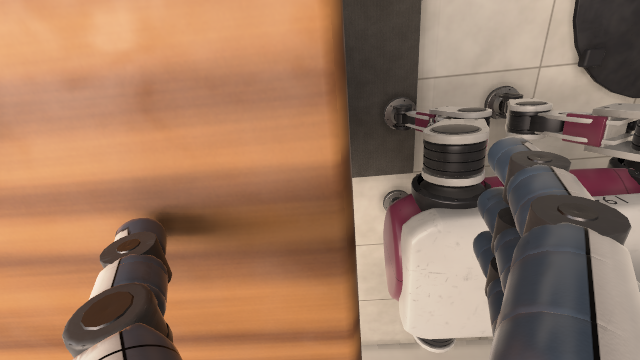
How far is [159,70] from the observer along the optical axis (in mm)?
113

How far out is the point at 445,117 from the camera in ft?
2.203

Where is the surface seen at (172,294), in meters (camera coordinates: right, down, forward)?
(-0.085, 0.066, 0.167)

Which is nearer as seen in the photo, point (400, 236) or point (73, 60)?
point (73, 60)

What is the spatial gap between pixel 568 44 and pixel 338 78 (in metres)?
1.026

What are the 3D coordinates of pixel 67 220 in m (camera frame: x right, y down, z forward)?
(-0.127, 0.020, 0.145)

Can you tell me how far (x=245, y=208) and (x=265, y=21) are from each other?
81 millimetres

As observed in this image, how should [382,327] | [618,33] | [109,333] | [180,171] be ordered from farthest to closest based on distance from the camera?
[382,327]
[618,33]
[180,171]
[109,333]

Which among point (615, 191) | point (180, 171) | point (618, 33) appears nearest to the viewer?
point (180, 171)

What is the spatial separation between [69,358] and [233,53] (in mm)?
233

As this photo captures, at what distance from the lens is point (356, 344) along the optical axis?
188mm

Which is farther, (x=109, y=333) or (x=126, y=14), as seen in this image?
(x=126, y=14)

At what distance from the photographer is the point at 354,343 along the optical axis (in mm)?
185

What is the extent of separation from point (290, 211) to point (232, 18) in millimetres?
84

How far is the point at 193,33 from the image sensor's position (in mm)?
107

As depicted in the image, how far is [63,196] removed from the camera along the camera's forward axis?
0.139 meters

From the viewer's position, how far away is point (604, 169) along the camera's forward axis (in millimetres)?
468

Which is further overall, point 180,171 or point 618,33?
point 618,33

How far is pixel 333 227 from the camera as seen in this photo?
0.472 ft

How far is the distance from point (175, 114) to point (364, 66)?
2.577ft

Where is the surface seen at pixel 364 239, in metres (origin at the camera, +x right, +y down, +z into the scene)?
(0.171, 0.229, 1.110)

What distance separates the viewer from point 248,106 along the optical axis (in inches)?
4.66

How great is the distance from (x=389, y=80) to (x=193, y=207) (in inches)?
31.71
